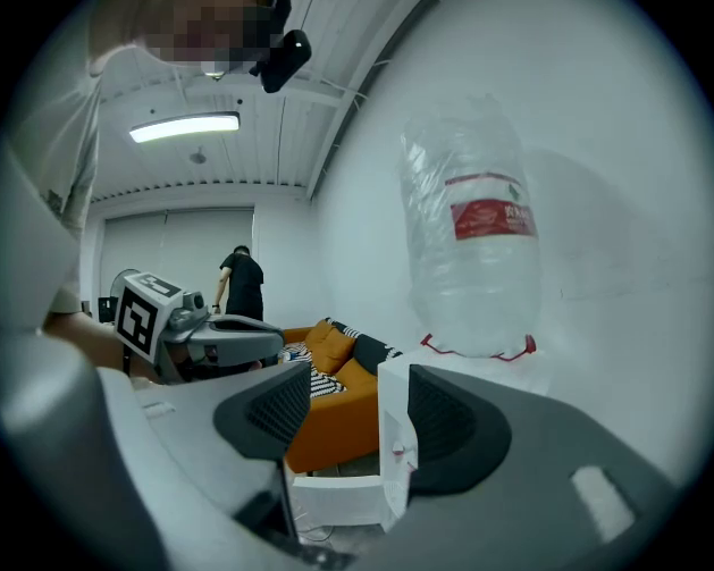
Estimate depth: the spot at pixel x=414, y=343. about 32.6 inches
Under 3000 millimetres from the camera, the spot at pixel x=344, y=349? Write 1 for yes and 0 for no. 1
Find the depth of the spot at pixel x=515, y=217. about 7.6 inches
